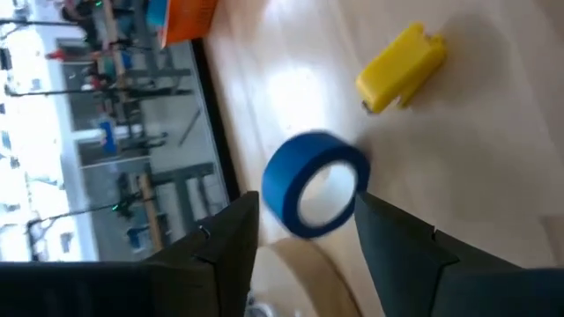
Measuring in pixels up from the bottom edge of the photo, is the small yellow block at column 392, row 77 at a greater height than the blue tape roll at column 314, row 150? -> yes
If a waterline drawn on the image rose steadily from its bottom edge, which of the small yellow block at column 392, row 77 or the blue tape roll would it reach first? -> the blue tape roll
